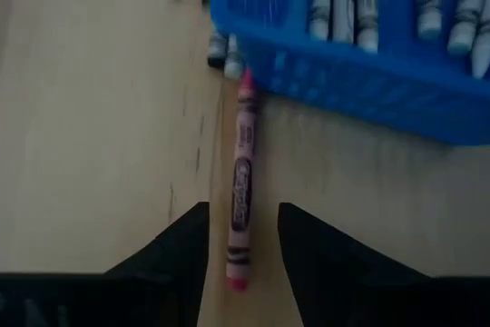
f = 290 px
Question: Along the gripper's pointing direction, would the magenta crayon seen at (x=240, y=173) lie beyond a 3.1 centimetres advance? Yes or no?
Answer: No.

